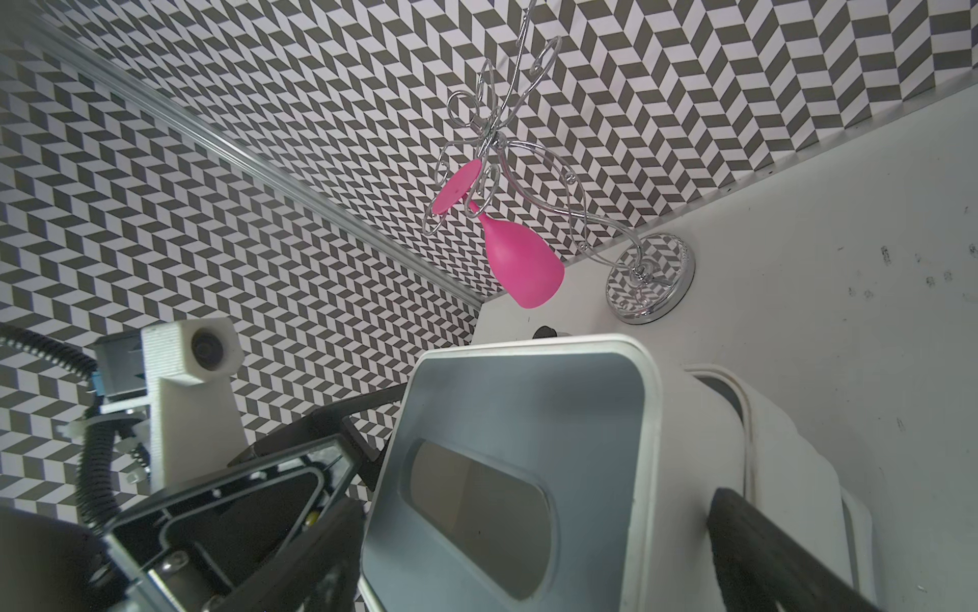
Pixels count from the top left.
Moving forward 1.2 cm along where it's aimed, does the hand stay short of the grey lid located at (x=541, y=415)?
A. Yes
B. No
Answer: A.
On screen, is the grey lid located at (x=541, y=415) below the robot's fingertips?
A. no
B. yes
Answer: A.
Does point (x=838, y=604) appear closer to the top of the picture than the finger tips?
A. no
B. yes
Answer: A.
